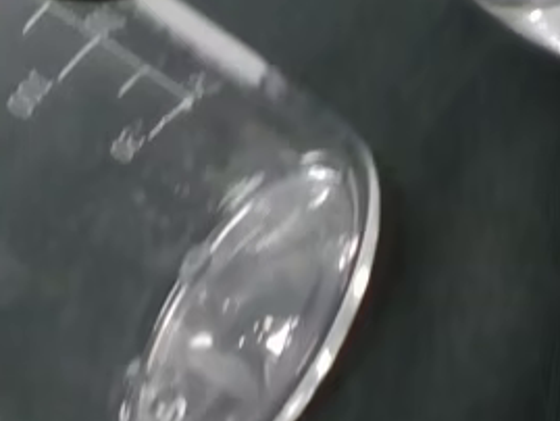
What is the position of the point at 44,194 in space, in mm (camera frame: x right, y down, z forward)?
(-31, -2, 165)

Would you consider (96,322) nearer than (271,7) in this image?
Yes

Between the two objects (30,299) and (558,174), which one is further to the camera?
(30,299)

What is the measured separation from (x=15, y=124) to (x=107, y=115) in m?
0.012

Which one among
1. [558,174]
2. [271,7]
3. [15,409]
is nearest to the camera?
[558,174]

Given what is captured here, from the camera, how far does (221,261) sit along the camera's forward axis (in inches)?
7.03

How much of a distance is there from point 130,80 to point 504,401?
69 mm

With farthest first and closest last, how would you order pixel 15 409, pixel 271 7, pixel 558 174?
pixel 271 7 → pixel 15 409 → pixel 558 174

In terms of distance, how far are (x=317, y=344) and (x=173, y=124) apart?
0.037m

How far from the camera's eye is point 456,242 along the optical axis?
14.5cm

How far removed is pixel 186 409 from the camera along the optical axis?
168 millimetres

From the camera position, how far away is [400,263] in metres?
0.153

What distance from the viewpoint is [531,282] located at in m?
0.130

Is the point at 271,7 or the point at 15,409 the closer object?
the point at 15,409

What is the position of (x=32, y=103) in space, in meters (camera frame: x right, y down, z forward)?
(-0.032, -0.014, 0.164)

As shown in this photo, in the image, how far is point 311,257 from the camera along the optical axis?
0.545 ft

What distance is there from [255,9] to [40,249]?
3.70 inches

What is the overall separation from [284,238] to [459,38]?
1.41 inches

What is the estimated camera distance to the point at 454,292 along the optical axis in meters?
0.140

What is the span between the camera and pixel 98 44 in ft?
0.536

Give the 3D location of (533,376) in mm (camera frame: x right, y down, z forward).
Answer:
(24, 16, 122)

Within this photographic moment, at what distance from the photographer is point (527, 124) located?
0.147 metres

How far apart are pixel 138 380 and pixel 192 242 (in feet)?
0.068
